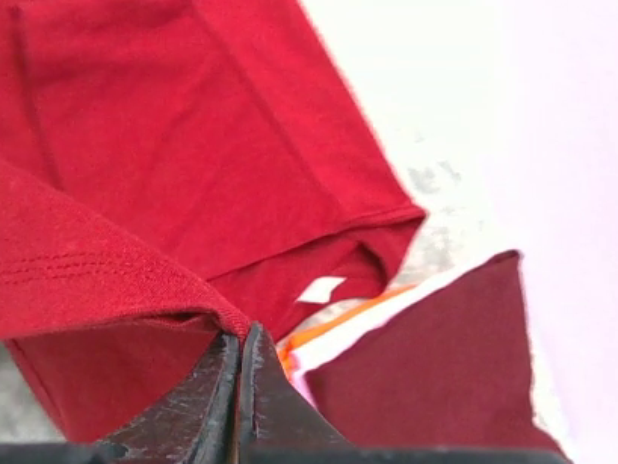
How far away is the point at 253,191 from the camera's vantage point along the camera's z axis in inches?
15.31

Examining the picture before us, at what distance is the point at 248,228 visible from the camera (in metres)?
0.382

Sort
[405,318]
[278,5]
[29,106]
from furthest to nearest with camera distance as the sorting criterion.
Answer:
[278,5], [405,318], [29,106]

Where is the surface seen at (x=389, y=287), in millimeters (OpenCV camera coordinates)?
(61, 43, 463)

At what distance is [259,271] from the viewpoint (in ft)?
1.254

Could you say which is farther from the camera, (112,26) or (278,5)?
(278,5)

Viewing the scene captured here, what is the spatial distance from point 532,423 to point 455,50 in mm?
309

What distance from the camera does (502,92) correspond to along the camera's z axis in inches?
19.84

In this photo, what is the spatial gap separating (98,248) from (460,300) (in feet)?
0.980

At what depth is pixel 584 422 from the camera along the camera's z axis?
1.893 ft

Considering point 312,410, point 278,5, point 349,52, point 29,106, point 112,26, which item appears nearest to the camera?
point 312,410

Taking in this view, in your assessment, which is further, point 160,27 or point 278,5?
point 278,5

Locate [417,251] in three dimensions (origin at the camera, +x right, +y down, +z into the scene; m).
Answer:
(0.087, 0.016, 0.488)

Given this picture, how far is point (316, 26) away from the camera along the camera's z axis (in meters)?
0.453

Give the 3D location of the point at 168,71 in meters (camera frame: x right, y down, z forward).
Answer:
(-0.087, -0.098, 0.366)

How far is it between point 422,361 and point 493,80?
0.251 m

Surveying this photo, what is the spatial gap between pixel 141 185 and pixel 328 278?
0.476 feet

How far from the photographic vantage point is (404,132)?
1.627 ft

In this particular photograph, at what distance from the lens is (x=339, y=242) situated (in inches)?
16.55

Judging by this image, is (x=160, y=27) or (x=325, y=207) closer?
(x=160, y=27)

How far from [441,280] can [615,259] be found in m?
0.160

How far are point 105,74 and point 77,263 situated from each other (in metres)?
0.207

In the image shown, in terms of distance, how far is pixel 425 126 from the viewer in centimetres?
51.2
